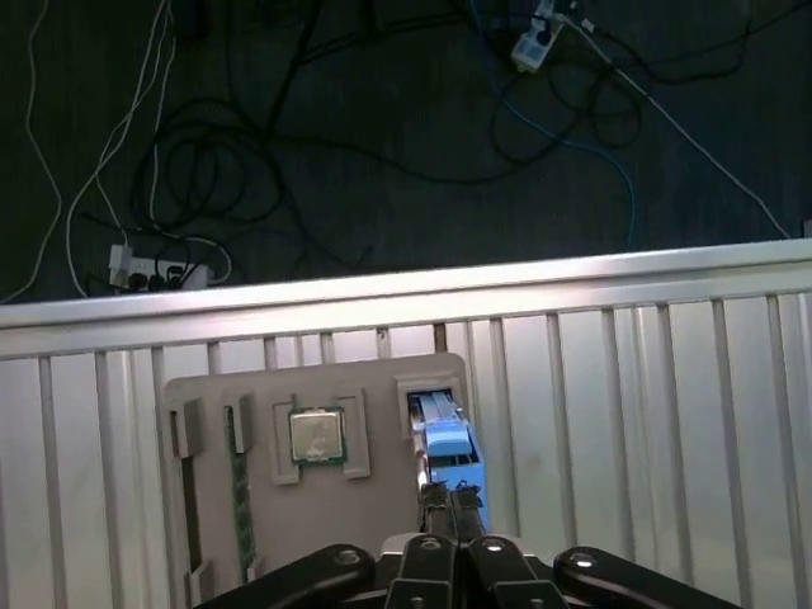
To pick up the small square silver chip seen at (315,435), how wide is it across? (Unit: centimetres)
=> About 3.4 cm across.
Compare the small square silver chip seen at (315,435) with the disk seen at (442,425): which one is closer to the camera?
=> It's the disk.
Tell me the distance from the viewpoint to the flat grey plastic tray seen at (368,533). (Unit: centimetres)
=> Roughly 33.9 cm.
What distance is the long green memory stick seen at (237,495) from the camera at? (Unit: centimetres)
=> 31.9 cm from the camera.
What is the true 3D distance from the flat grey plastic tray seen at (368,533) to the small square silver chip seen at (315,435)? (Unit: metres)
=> About 0.078 m, straight-line.
